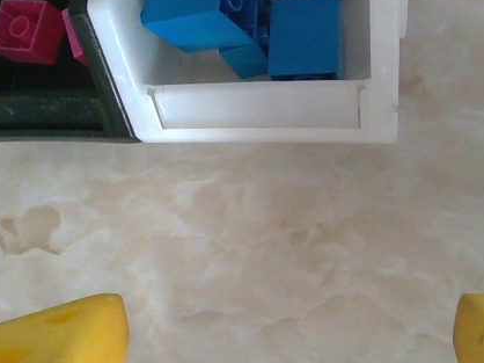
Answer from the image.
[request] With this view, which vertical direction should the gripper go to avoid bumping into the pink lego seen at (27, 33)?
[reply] Down
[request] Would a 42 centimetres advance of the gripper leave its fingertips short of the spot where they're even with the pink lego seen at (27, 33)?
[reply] No
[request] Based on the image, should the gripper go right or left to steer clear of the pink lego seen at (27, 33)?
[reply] Right
